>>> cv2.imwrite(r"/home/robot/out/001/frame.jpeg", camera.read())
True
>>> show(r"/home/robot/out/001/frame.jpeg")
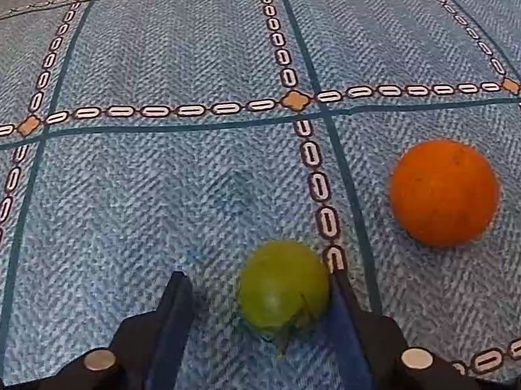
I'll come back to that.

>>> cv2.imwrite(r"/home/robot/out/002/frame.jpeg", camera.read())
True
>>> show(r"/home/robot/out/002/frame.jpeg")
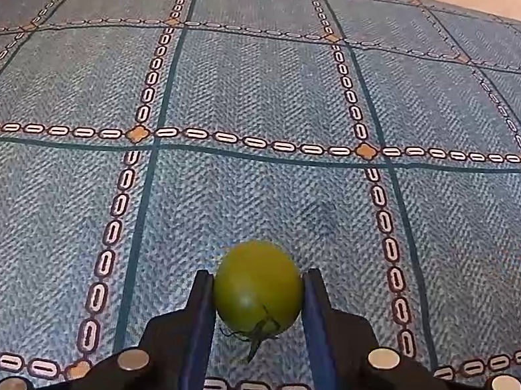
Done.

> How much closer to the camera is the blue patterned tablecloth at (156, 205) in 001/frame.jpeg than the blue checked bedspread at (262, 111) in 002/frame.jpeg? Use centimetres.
9.3
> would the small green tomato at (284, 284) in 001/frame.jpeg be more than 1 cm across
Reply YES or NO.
YES
